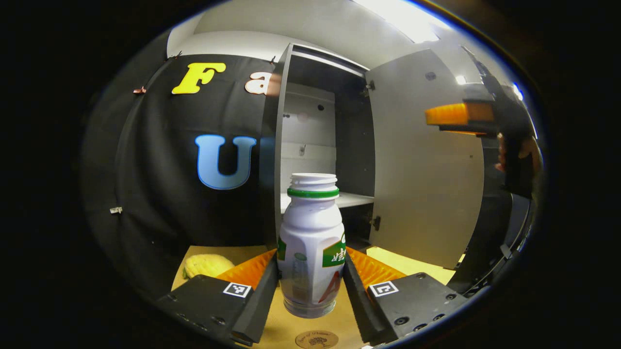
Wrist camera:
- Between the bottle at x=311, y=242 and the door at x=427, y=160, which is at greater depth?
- The door.
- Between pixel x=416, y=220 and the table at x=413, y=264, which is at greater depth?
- The table at x=413, y=264.
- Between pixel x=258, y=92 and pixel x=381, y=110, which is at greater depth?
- Pixel x=258, y=92.
